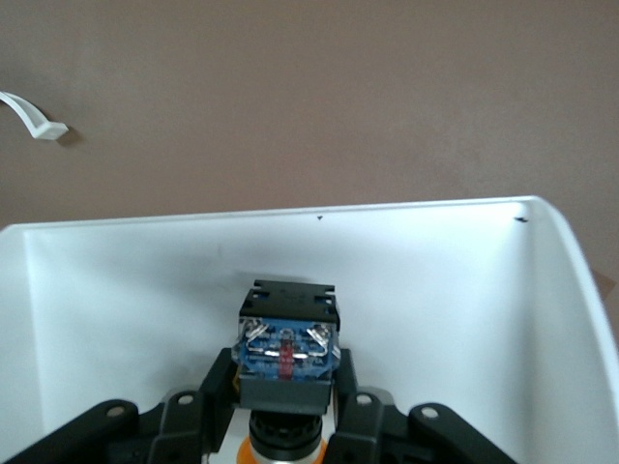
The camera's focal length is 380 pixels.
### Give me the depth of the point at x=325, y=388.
Its depth is about 13.0 centimeters.

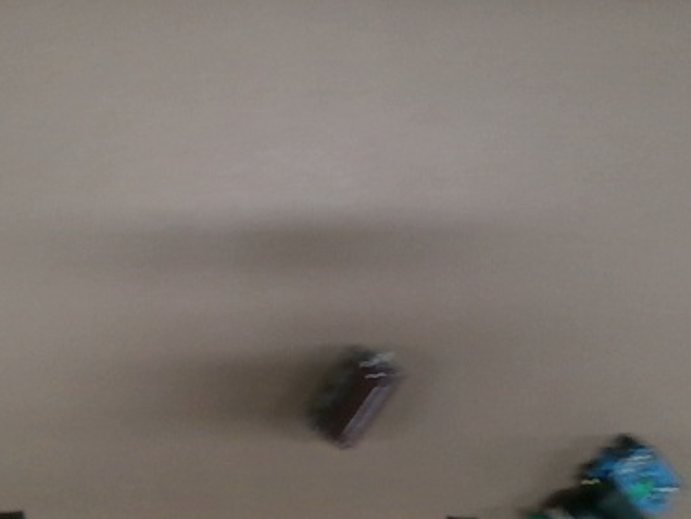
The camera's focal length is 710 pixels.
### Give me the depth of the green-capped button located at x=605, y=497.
Its depth is about 39.9 centimeters.

